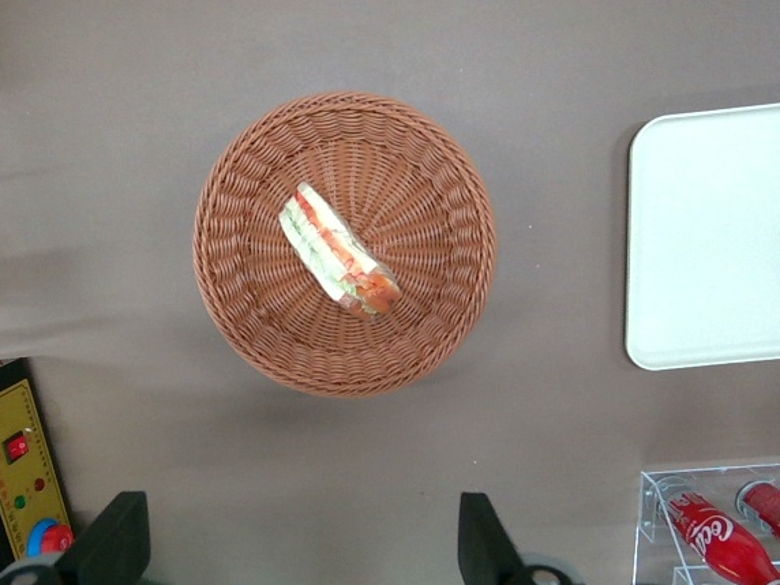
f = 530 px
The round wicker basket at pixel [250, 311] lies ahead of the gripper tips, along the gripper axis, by 40.5 centimetres.
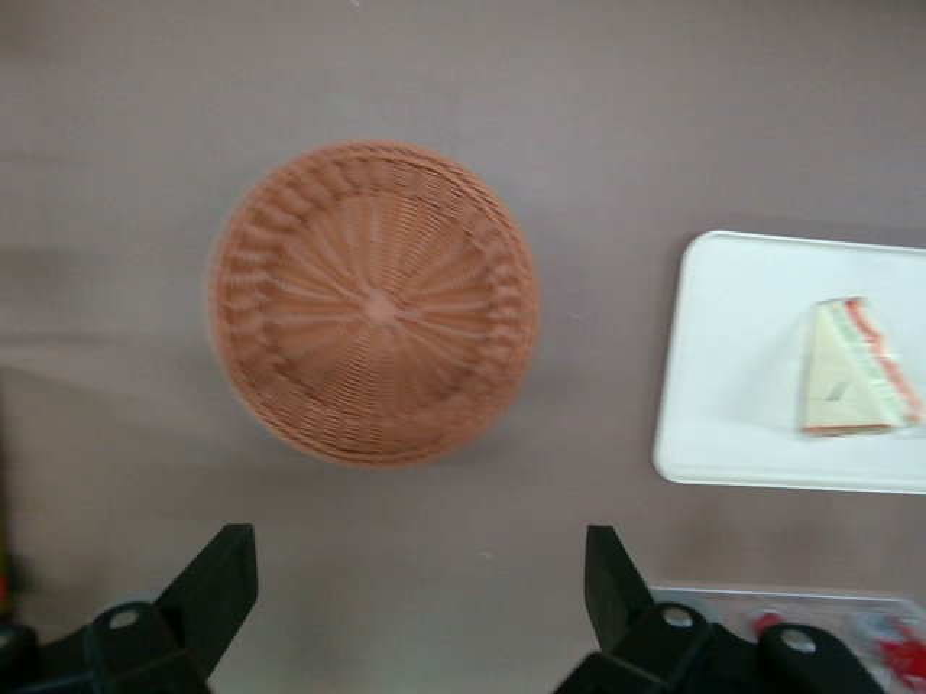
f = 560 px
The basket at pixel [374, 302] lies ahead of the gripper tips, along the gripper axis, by 39.2 centimetres.
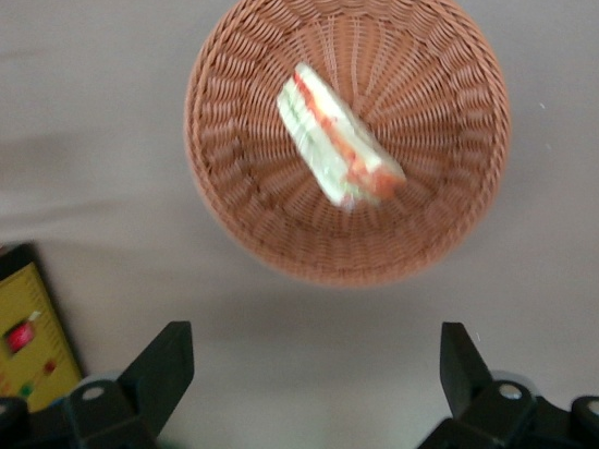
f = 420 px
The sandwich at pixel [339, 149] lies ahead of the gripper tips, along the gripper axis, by 17.2 centimetres.
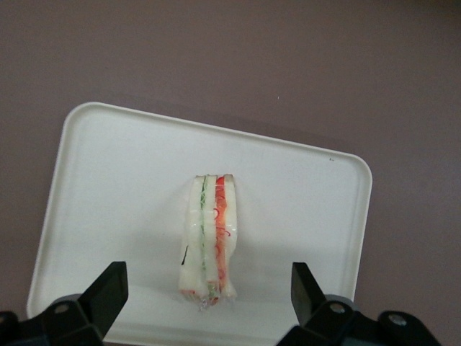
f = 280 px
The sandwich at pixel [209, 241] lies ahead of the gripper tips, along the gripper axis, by 9.8 centimetres.
